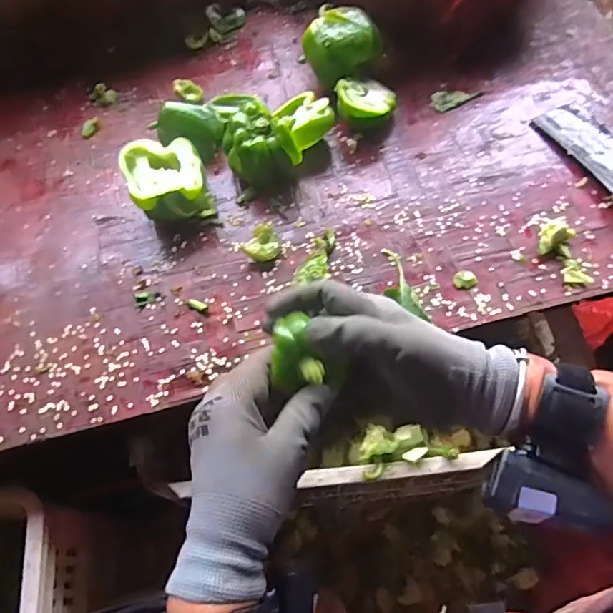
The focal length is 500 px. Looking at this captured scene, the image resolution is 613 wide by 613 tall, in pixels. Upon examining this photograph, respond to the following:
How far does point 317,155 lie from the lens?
2.052ft

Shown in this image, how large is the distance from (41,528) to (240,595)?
1.057ft

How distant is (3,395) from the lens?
0.49 metres

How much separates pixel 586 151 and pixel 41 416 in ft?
2.15

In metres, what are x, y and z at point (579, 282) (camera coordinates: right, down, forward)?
(0.275, -0.023, 0.502)

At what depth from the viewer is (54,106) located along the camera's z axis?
68.6 centimetres

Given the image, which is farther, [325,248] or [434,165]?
[434,165]

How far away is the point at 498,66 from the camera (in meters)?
0.68

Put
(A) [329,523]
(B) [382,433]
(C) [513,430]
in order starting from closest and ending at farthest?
(C) [513,430]
(B) [382,433]
(A) [329,523]

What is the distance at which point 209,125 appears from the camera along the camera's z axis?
23.83 inches

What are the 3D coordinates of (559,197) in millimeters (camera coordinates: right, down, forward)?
(285, -123, 565)

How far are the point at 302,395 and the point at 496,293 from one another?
0.28m

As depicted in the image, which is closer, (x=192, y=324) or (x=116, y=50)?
(x=192, y=324)

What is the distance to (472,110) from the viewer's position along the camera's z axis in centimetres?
64.5

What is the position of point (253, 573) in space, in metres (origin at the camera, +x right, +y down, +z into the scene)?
(-0.030, 0.149, 0.272)

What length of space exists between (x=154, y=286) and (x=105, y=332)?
0.227 feet

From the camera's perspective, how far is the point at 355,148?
0.61 meters

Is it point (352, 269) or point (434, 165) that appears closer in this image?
point (352, 269)

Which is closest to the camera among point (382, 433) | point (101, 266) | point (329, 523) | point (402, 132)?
point (382, 433)

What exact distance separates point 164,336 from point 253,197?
19.5 cm

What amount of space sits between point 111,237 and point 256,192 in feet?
0.57

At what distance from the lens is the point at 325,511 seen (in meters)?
0.70

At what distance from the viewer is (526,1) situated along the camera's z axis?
0.66 meters
